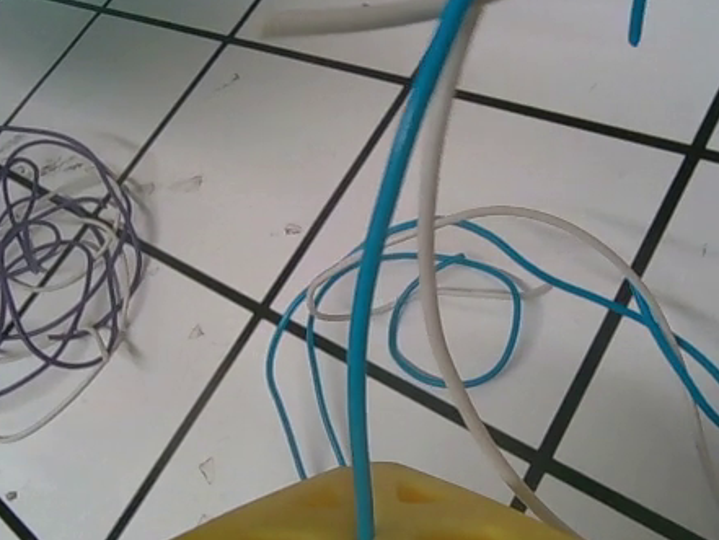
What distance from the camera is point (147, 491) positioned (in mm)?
198

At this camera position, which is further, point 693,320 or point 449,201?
point 449,201

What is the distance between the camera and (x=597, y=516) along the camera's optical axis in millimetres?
153

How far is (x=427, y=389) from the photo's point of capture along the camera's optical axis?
18.2cm

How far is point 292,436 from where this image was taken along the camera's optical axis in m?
0.189

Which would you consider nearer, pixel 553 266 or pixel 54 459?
pixel 553 266

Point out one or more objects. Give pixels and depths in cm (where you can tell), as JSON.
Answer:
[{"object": "thin pale grey-white cable", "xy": [429, 239]}, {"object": "white tiled desk", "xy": [240, 110], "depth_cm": 26.3}]

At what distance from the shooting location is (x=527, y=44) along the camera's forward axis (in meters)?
0.226

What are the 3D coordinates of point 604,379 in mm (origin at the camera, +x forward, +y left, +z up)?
(167, -63, -28)

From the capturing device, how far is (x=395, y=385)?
0.610ft

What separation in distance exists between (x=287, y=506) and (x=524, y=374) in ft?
0.364

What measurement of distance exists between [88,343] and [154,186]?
0.068 metres

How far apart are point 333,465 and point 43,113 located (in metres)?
0.238

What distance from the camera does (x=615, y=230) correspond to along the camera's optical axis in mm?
184

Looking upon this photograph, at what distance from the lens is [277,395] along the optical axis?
0.647 feet

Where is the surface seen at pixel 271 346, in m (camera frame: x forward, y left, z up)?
(0.205, 0.028, -0.024)

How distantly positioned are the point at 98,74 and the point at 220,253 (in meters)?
0.143

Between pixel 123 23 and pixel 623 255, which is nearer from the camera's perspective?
pixel 623 255
